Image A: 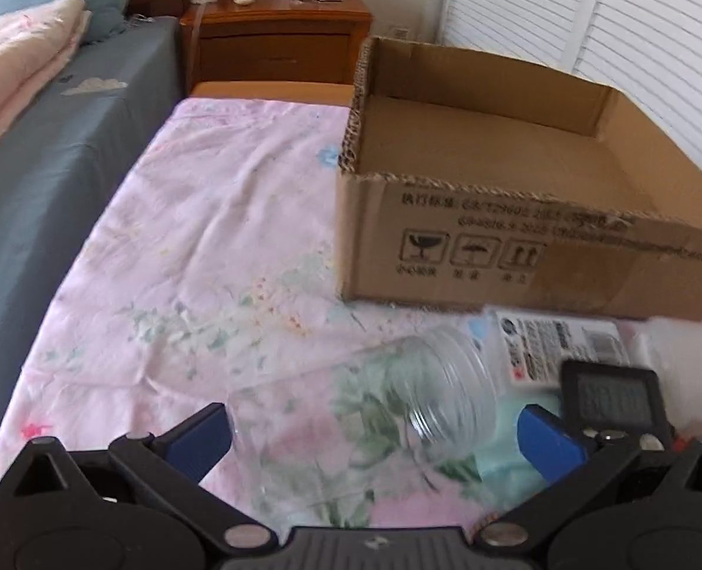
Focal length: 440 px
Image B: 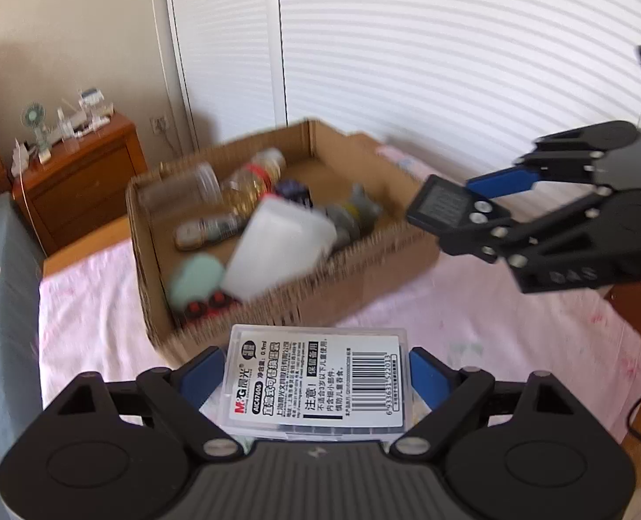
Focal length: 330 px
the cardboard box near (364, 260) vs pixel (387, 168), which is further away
Pixel (387, 168)

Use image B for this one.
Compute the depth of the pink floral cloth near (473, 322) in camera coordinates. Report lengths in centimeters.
26.9 centimeters

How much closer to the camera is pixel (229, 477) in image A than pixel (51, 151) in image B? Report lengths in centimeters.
65.3 centimeters

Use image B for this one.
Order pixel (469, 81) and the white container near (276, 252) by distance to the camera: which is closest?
The white container near (276, 252)

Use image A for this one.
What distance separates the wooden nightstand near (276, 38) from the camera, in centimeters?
95.4 centimeters

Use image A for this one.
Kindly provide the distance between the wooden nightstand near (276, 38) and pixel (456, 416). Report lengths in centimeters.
104.7 centimeters

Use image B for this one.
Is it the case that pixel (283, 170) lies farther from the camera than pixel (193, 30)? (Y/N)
N

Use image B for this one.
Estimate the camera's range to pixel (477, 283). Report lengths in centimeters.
29.9 centimeters

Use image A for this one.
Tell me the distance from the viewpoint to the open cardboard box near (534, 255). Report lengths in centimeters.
19.6 centimeters

